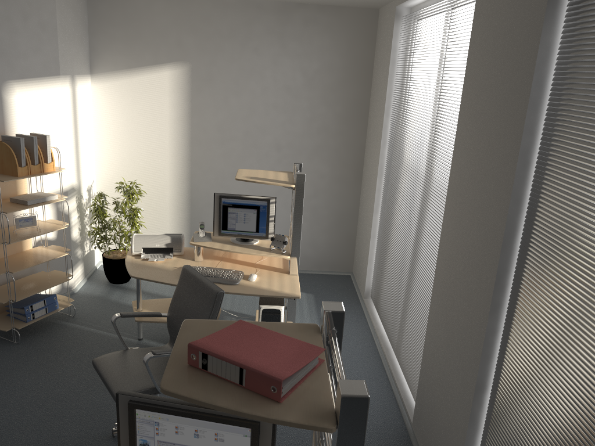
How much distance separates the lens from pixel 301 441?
337cm

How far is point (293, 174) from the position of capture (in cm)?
438

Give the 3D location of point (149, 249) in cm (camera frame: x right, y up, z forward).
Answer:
(-127, -23, 441)

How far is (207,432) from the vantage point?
1598mm

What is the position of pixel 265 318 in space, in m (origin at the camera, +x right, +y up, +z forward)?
(-0.25, -0.74, 4.01)

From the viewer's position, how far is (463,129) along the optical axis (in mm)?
2862

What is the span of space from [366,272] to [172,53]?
308 cm

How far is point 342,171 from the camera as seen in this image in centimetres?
586

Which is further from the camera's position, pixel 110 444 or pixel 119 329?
pixel 119 329

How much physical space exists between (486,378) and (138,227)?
415 cm

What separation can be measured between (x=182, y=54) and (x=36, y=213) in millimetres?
2236

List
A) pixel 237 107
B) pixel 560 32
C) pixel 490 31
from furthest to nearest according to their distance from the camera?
pixel 237 107 > pixel 490 31 > pixel 560 32

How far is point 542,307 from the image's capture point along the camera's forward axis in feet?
6.83

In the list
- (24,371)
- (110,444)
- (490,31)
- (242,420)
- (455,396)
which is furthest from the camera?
(24,371)

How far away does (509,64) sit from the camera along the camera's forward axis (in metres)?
2.33

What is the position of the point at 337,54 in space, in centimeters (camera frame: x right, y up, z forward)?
(42, 180, 549)

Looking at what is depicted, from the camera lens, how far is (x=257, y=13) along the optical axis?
5345 millimetres

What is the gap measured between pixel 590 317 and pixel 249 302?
3.87 metres

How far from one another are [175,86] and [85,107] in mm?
945

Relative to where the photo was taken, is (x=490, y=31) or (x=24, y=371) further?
(x=24, y=371)

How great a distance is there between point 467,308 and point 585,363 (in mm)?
896

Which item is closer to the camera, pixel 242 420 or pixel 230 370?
pixel 230 370

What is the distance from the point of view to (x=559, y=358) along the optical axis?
1.96 meters
